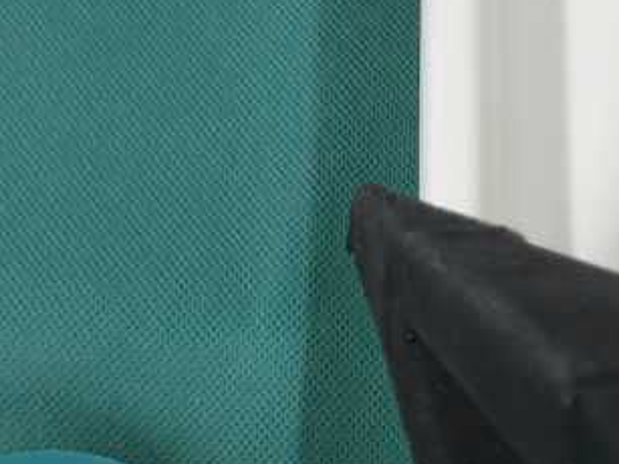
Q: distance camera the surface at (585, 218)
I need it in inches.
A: 10.7
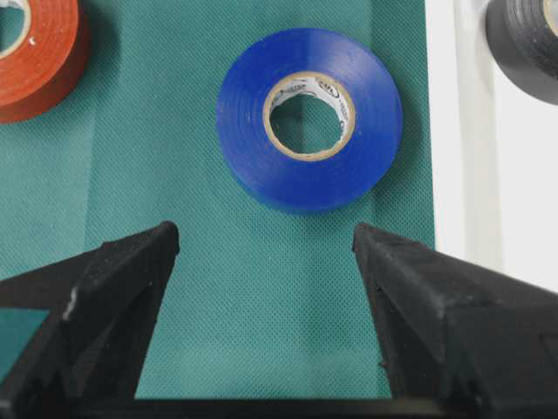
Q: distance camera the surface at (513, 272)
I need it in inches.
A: 9.2
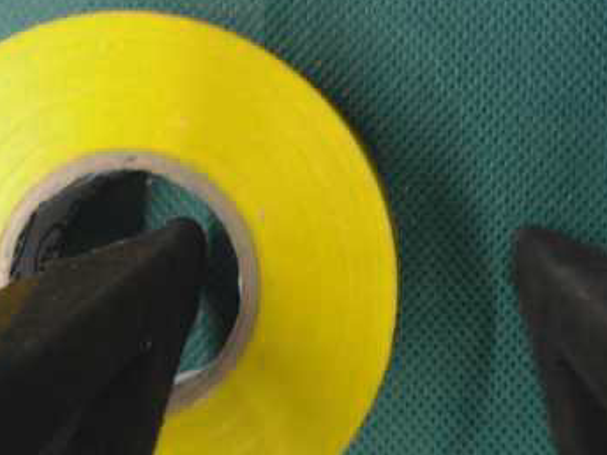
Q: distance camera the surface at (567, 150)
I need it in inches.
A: 6.7
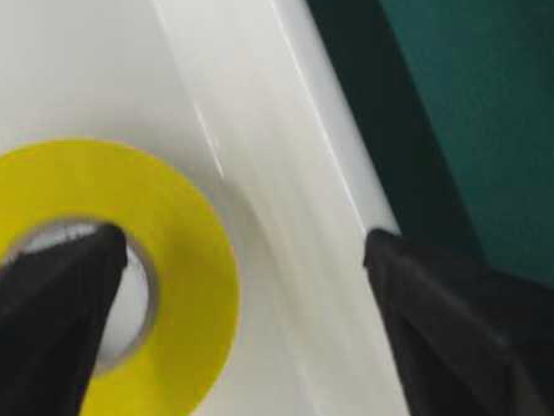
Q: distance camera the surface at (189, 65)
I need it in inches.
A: 8.3
